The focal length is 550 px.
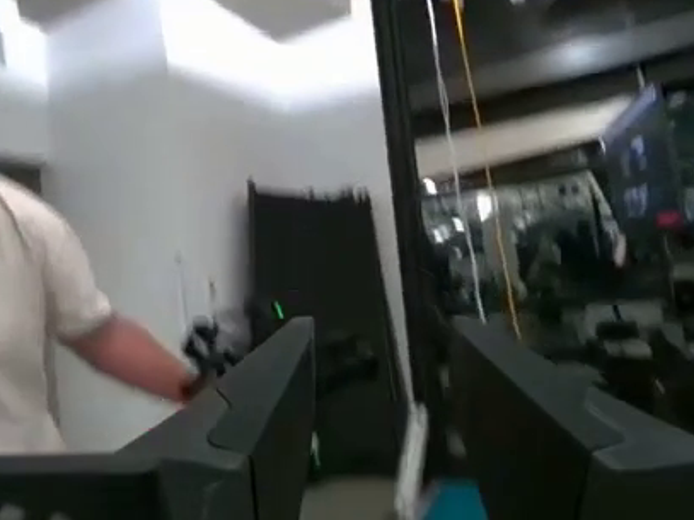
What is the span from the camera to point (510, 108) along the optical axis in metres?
3.724

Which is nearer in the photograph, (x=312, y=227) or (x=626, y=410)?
(x=626, y=410)

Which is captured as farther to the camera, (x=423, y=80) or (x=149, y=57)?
(x=423, y=80)

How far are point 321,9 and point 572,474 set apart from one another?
3676 mm

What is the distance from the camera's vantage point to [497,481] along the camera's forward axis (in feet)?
0.277

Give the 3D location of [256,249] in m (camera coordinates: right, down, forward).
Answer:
(-0.535, -0.064, 3.258)

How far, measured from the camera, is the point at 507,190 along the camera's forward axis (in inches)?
150.29

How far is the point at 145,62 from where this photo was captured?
117.12 inches

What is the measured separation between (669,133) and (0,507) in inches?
54.24

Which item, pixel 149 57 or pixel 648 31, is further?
pixel 648 31

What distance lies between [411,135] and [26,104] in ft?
9.845

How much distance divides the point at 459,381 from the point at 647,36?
3.824 metres

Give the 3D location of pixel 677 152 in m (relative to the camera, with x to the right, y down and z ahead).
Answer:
(0.705, -0.230, 1.178)

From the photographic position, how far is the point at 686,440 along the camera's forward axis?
0.063m

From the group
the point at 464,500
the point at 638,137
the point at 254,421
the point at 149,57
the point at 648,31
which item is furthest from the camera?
the point at 648,31

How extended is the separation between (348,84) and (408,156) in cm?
286.7

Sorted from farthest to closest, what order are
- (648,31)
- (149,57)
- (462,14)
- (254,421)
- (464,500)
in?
(462,14), (648,31), (149,57), (464,500), (254,421)

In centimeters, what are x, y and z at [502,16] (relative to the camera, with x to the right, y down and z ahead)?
(99.5, -156.7, 350.6)

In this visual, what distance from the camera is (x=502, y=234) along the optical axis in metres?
3.827

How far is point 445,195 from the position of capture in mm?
3914

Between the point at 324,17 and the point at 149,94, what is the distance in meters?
1.232

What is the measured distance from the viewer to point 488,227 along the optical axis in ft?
12.629

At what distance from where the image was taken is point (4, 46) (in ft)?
9.633
